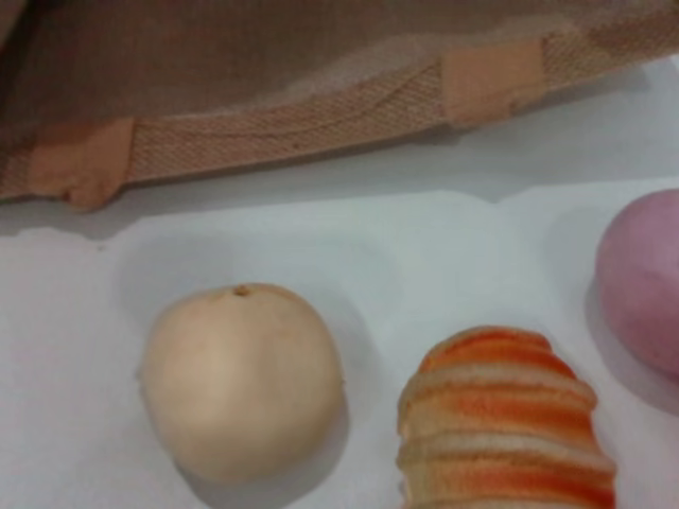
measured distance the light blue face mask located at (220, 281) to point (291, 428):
no light blue face mask in this image
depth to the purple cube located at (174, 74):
not in the image
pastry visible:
yes
